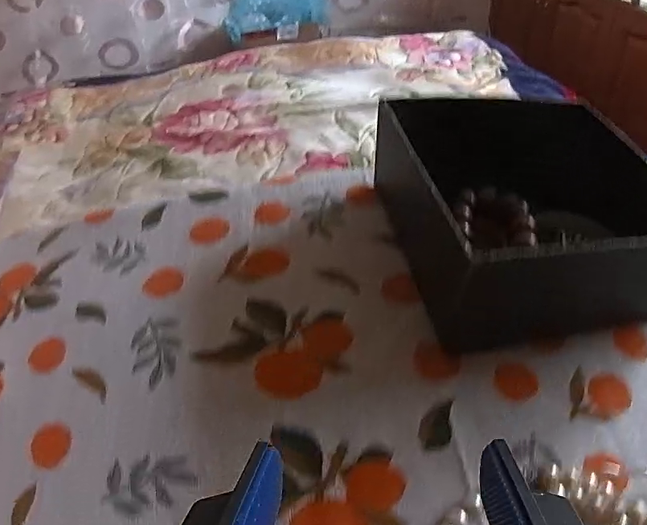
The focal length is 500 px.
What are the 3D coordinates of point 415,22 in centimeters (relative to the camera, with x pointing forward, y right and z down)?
(195.3, 36.4, -106.1)

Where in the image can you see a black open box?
(544, 249)

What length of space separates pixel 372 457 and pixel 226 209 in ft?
0.531

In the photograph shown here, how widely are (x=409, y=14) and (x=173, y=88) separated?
4.063ft

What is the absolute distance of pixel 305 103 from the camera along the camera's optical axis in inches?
41.21

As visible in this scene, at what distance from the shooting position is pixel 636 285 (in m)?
0.181

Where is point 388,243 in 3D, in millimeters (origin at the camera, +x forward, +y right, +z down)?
(248, 33, -10)

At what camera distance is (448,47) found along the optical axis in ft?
4.238

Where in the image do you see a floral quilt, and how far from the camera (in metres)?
(239,121), 0.988 metres

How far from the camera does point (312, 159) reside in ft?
2.810

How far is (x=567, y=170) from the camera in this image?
0.266 meters

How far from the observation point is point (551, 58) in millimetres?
1719

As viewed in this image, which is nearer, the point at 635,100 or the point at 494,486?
the point at 494,486

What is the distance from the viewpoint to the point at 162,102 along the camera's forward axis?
1.099 m

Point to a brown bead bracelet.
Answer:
[492,217]

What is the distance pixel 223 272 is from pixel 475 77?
113.9 cm

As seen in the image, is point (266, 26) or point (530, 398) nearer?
point (530, 398)

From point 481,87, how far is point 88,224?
108.2cm

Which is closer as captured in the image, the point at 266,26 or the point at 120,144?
the point at 120,144

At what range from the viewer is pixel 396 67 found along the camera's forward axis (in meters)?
1.211
